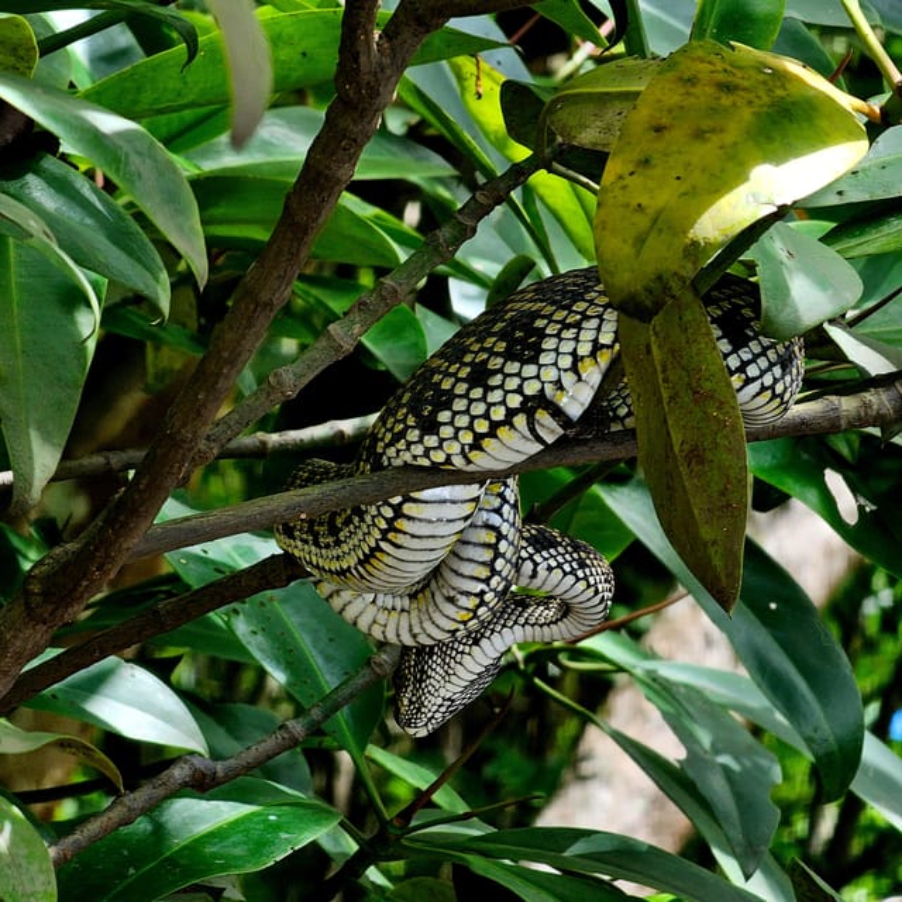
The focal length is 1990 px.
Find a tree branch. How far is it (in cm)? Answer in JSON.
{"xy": [223, 767], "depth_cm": 86.3}
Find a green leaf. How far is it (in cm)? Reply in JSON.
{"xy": [288, 65], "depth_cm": 89.0}
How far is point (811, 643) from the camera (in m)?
1.025
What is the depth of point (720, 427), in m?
0.687
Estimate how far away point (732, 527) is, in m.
0.687
